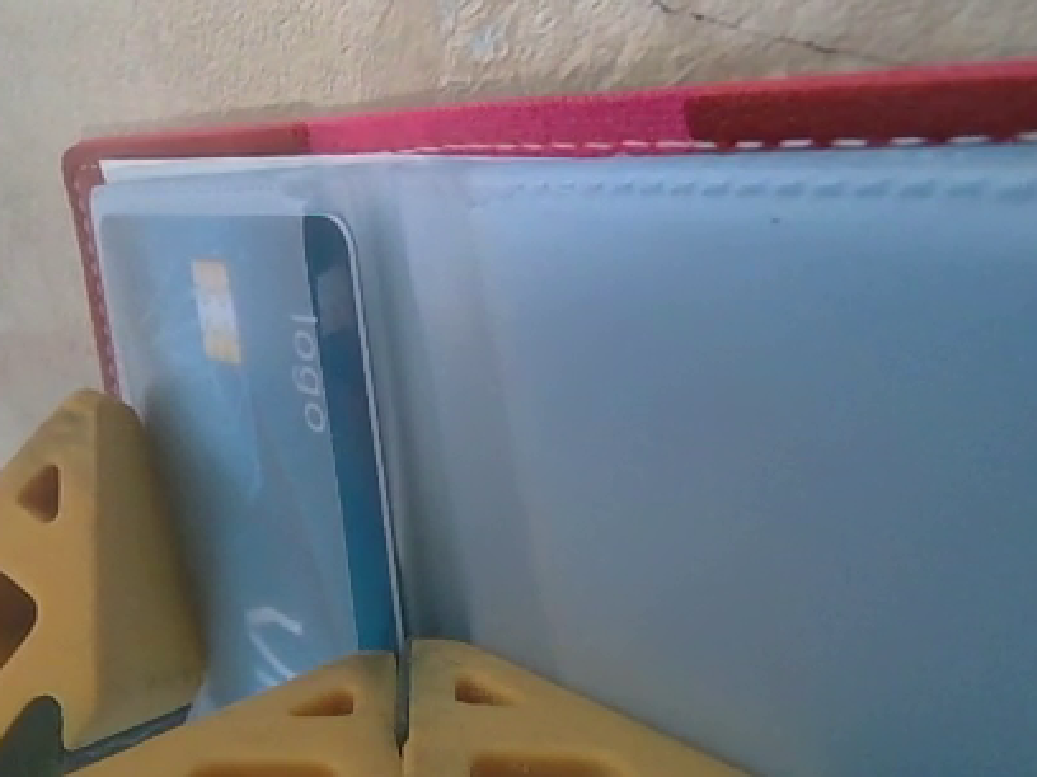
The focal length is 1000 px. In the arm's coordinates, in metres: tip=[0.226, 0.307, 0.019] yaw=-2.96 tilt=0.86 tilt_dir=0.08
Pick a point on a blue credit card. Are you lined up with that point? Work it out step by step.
Blue credit card: at (265, 471)
Where the gripper would land if lowered vertically: (456, 667)
Offset right in the picture ≈ -0.023 m
Offset up in the picture ≈ 0.014 m
Picture right, in the arm's axes = (cos(yaw), sin(yaw)) = (cos(-2.96), sin(-2.96)) = (-0.984, -0.181)
Picture up, in the arm's axes = (-sin(yaw), cos(yaw)) = (0.181, -0.984)
Move = offset right · picture right + offset up · picture up = -0.023 · (-0.984, -0.181) + 0.014 · (0.181, -0.984) = (0.025, -0.010) m
New position = tip + move = (0.226, 0.307) + (0.025, -0.010) = (0.251, 0.297) m
Length of the move = √(0.025² + (-0.010)²) = 0.027 m
Lined up (within 0.02 m)? 0.027 ≥ 0.02, so no
